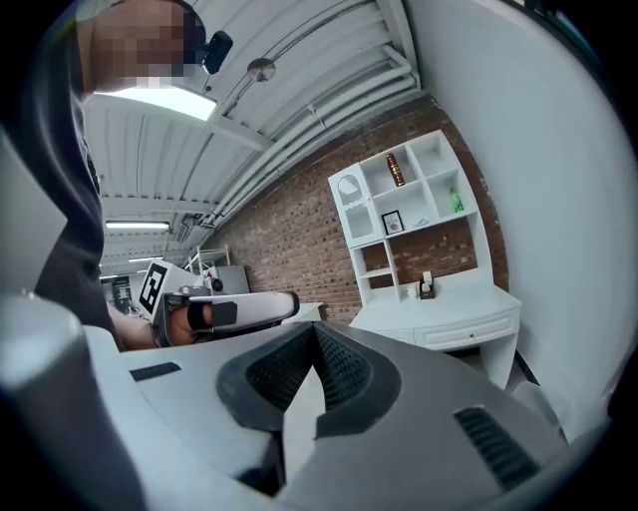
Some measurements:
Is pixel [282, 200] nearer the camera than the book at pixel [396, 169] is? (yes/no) no
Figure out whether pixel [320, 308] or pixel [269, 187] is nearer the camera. pixel [320, 308]
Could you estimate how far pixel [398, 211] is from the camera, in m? 1.19 m
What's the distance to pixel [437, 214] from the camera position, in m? 0.85 m
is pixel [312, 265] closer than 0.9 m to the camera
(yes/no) no
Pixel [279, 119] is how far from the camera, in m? 1.45 m
